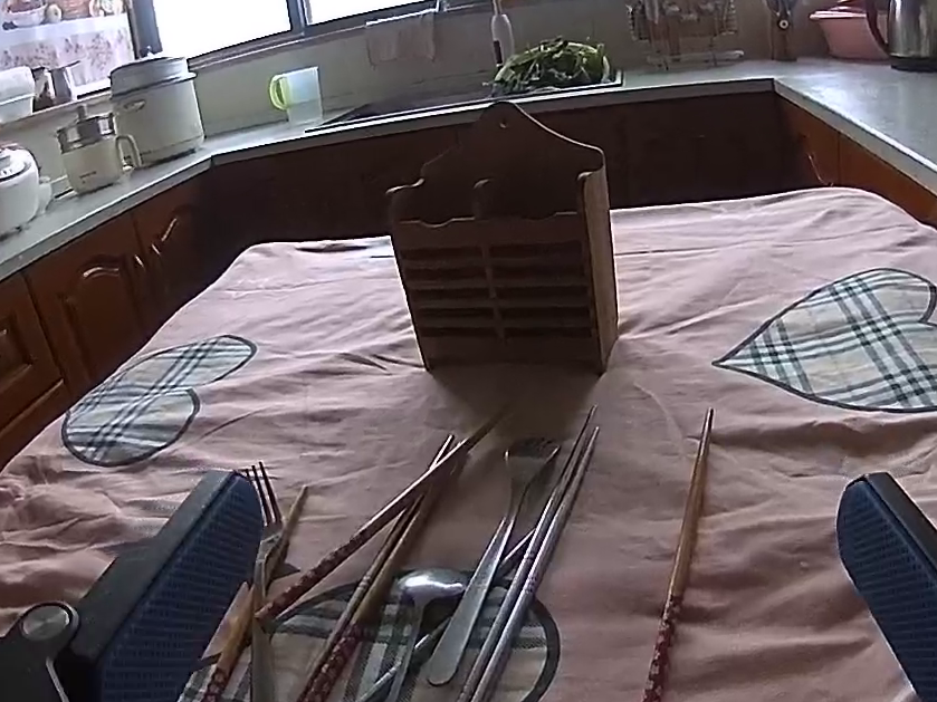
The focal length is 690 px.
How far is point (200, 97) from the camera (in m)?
2.195
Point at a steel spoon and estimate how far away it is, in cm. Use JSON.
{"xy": [430, 584], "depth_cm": 30.1}
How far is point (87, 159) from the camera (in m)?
1.469
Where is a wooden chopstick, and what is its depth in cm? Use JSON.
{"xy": [697, 483], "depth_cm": 34.2}
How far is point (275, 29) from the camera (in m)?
2.262
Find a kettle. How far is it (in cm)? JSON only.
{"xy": [914, 40], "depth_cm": 137.3}
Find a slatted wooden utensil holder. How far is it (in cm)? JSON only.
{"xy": [505, 241], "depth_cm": 46.3}
